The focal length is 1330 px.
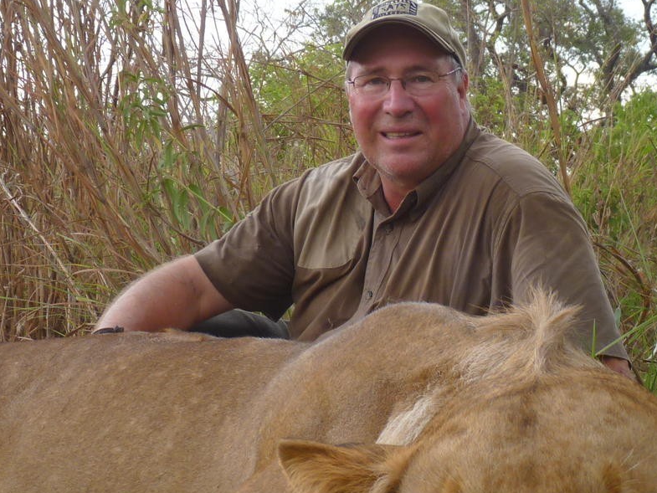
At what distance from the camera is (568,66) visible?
26.8 feet

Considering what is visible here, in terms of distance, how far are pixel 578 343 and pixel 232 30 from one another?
95.7 inches

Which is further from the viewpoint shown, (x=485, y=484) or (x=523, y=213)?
(x=523, y=213)

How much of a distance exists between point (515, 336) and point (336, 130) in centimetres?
399

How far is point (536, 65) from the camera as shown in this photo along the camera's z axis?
448 centimetres

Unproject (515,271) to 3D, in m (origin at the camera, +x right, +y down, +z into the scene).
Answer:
(0.66, 0.09, 4.64)

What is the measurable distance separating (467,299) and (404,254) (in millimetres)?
336

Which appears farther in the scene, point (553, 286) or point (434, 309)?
point (553, 286)

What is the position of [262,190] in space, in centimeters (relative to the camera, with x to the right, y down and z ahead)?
(-30, -26, 624)

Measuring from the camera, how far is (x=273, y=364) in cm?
403

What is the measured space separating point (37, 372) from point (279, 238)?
1345 millimetres

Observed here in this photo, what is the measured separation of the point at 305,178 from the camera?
221 inches

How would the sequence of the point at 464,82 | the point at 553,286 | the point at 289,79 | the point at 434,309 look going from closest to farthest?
the point at 434,309
the point at 553,286
the point at 464,82
the point at 289,79

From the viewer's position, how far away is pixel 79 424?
4235 millimetres

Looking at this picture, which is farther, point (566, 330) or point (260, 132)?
point (260, 132)

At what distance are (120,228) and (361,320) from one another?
2429mm

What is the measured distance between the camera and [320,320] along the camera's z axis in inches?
214

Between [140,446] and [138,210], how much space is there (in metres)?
2.13

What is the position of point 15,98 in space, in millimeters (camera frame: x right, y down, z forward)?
(-1402, -659, 6118)

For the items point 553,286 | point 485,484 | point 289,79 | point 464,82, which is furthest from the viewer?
point 289,79

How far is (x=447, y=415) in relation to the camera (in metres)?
2.78

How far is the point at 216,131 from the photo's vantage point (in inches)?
246

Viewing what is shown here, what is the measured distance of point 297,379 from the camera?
371cm
